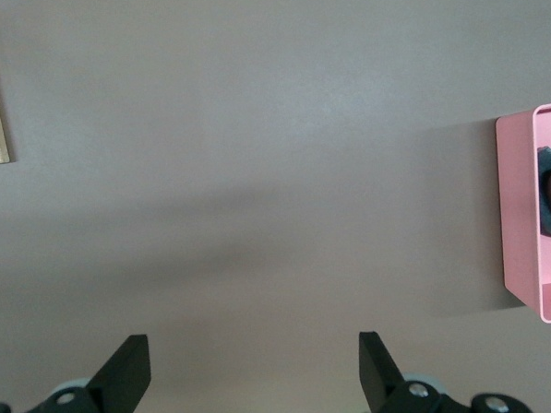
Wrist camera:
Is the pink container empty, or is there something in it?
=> Something dark is in it
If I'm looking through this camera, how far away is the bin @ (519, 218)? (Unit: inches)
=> Looks like 21.5 inches.
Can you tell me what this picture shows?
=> A mostly bare grey surface with a pink container at the right edge, a bit of something pale at the left edge, and two black gripper fingers at the bottom.
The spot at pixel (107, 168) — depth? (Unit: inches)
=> Close to 23.3 inches.
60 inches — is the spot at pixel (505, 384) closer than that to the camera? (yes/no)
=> yes
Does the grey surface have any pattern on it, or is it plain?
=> It looks plain and smooth, with only soft shadows and a faint sheen.
